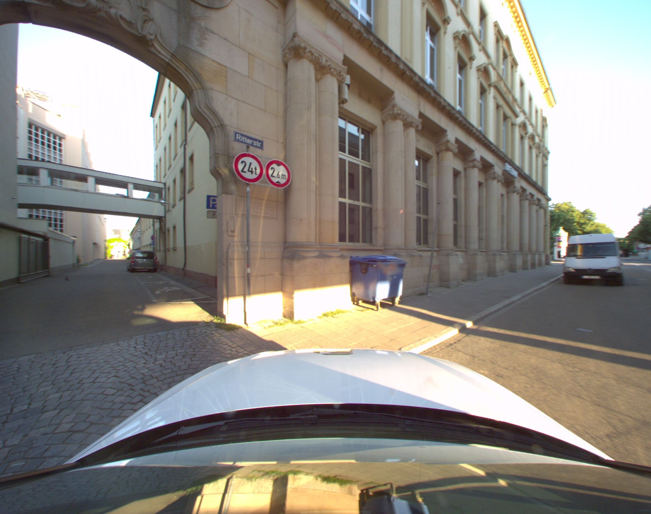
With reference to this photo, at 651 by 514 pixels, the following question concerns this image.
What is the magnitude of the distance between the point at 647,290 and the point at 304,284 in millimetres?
13589

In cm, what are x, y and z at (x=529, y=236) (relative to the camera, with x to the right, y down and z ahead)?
(1753, -169, 2140)

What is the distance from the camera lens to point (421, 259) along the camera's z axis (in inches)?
331

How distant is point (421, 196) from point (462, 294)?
411cm

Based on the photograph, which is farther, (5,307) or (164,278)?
(164,278)

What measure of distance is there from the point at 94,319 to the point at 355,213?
22363 millimetres

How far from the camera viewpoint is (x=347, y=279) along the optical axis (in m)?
6.08

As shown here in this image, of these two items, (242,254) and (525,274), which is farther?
(525,274)

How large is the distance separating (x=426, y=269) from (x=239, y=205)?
7278 millimetres

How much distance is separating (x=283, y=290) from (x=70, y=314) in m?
4.71

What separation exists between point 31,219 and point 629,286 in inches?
1217

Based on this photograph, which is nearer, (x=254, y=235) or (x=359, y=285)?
(x=254, y=235)

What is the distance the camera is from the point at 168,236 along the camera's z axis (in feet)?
62.8

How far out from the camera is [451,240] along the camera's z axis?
1021cm

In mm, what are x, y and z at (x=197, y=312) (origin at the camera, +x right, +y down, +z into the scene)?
(-3212, 1348, 5879)

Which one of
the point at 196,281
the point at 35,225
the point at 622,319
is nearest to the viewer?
the point at 622,319

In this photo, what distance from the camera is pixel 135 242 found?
47988 mm

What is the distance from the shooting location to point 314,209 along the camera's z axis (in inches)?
220

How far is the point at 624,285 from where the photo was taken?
10890mm

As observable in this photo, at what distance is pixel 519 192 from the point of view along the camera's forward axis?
1727 centimetres

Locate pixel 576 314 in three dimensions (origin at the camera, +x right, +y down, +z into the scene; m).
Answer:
(6.19, 1.45, 6.12)

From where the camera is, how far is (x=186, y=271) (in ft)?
44.4

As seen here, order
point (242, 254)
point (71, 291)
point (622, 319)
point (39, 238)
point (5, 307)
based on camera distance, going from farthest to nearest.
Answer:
point (39, 238) > point (71, 291) > point (5, 307) > point (622, 319) > point (242, 254)
